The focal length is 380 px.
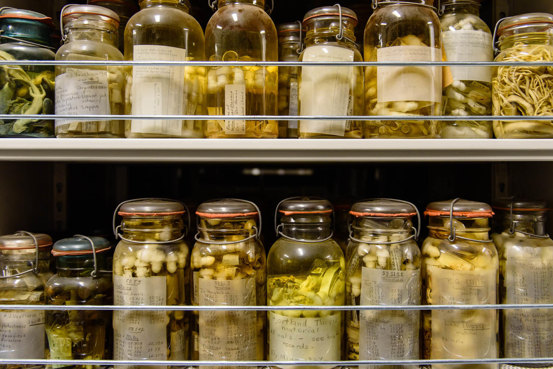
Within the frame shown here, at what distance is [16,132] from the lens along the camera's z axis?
67 cm

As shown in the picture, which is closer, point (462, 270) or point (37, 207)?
point (462, 270)

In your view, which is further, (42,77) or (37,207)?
(37,207)

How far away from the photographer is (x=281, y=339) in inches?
26.1

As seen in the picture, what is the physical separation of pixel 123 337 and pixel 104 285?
98mm

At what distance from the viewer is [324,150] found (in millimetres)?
650

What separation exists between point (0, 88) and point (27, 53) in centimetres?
8

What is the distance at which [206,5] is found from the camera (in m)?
0.96

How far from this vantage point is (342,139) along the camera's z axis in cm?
64

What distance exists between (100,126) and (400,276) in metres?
0.58

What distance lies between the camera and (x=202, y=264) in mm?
669

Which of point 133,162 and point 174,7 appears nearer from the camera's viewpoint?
point 174,7

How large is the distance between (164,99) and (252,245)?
0.30 m

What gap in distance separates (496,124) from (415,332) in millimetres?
400

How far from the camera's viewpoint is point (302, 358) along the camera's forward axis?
66cm

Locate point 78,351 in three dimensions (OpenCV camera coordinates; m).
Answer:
(-0.34, 0.29, 0.67)

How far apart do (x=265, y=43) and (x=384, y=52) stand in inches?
8.5

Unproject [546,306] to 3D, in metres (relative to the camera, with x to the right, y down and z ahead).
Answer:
(0.45, 0.20, 0.65)

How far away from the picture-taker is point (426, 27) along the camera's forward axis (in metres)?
0.68

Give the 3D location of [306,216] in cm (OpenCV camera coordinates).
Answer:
(5, 6, 70)

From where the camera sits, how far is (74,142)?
2.09 ft
